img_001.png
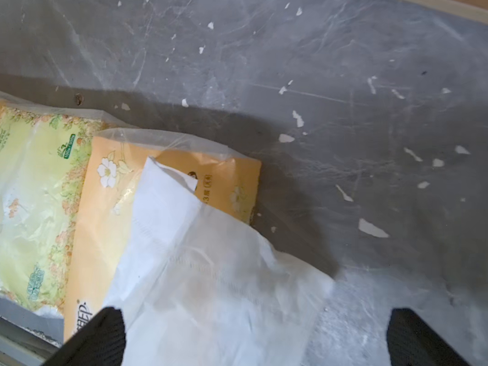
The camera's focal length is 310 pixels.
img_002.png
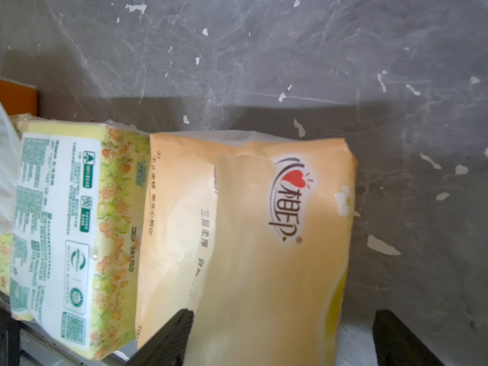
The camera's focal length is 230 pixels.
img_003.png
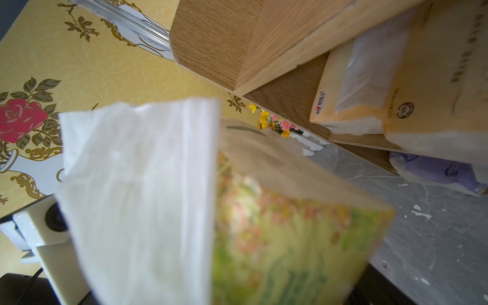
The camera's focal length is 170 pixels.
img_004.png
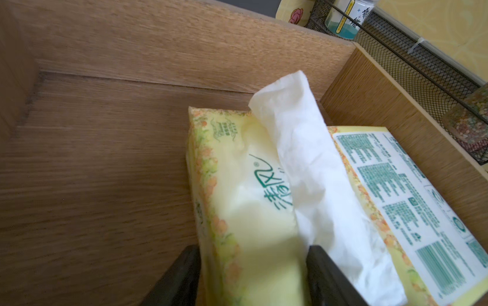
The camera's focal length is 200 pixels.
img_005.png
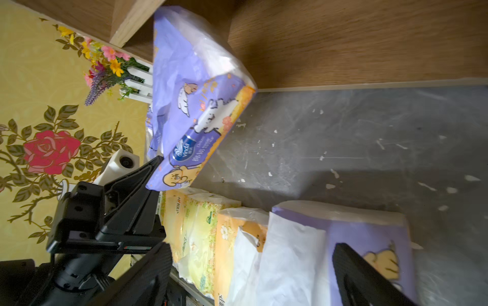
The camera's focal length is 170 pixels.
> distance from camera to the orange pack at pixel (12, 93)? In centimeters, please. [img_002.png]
25.0 cm
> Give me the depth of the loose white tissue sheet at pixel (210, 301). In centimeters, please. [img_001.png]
15.5 cm
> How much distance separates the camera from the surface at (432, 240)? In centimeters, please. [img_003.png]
24.5 cm
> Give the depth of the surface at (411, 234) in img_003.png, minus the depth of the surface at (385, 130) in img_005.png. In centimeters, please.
11.0 cm
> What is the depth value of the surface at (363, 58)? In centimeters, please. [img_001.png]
17.9 cm
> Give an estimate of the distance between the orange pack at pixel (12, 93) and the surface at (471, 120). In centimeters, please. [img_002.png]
35.2 cm
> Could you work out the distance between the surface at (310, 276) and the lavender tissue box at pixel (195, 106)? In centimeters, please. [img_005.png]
14.3 cm
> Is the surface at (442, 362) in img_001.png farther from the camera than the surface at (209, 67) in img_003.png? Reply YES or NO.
NO
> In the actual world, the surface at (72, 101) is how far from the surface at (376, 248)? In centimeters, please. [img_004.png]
22.0 cm
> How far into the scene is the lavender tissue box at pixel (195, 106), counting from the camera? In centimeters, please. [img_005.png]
13.2 cm
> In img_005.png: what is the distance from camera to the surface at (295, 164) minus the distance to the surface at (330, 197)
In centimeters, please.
3.0 cm
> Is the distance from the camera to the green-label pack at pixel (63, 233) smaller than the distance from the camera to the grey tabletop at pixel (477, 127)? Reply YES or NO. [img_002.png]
NO
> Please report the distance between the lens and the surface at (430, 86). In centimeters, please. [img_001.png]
16.7 cm
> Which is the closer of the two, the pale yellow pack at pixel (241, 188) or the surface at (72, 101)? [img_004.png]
The pale yellow pack at pixel (241, 188)
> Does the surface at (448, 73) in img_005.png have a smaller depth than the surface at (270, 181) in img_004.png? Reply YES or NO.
NO
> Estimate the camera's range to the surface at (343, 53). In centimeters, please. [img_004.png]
22.8 cm
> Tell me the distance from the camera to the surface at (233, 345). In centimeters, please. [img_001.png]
15.7 cm
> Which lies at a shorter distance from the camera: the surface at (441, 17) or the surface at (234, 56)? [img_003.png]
The surface at (441, 17)
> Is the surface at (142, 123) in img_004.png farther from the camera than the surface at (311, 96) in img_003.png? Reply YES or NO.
NO
